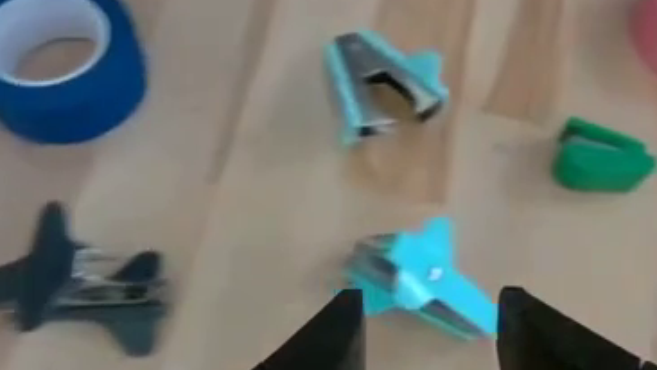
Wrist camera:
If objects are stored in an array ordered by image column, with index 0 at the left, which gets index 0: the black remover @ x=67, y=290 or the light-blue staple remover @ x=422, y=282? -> the black remover
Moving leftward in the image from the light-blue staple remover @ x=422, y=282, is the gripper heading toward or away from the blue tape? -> toward
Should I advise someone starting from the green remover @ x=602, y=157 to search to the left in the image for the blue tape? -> yes
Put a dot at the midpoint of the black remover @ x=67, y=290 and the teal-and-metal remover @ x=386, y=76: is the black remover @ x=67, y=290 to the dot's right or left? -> left
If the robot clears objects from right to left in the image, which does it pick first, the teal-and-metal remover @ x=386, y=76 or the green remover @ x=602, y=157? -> the green remover
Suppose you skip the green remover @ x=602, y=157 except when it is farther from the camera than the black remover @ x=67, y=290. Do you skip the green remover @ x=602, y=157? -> no
